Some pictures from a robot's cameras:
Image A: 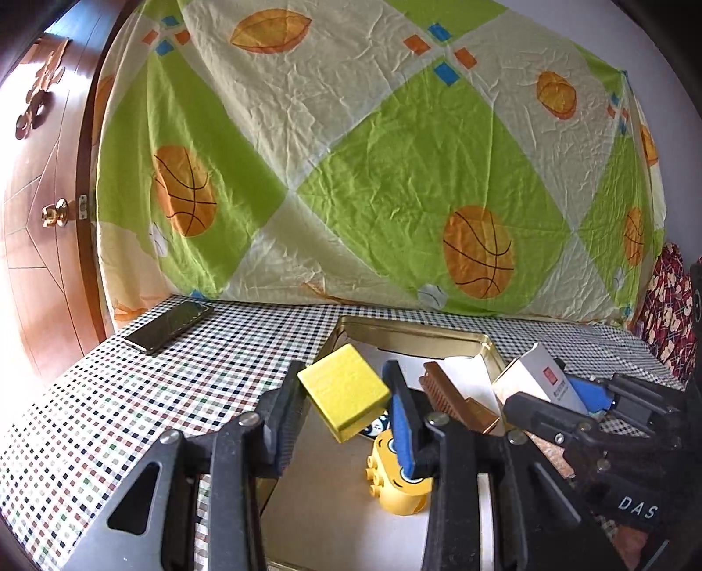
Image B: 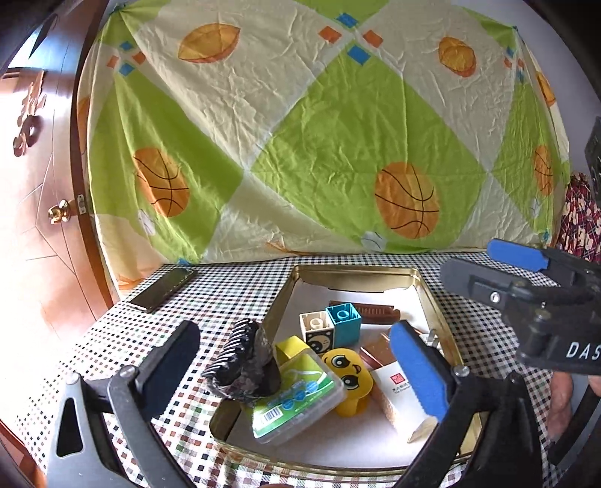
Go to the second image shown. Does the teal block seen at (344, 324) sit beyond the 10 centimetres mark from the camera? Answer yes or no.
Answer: Yes
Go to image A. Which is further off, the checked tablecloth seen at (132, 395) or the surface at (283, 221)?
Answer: The surface at (283, 221)
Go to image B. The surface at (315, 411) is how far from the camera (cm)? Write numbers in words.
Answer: Thirteen centimetres
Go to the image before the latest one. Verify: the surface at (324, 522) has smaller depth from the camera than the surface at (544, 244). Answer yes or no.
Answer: Yes
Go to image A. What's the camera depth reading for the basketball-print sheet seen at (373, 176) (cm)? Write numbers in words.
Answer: Thirty-seven centimetres
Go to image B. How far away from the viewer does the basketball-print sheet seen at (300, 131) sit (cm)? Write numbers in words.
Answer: Thirty-seven centimetres
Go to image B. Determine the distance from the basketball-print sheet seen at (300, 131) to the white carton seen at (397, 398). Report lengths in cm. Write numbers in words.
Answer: Forty-two centimetres
